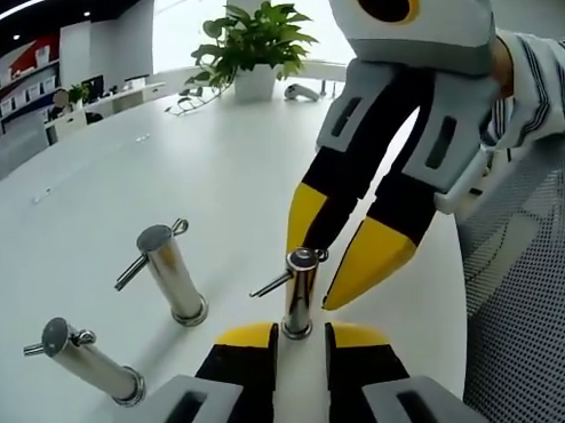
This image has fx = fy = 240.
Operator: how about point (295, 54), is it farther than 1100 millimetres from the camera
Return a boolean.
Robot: false
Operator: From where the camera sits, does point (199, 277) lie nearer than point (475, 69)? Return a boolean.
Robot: false
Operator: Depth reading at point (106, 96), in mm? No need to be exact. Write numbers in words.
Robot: two thousand five hundred ten millimetres
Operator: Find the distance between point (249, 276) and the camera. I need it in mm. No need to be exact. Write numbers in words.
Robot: one hundred sixty-eight millimetres
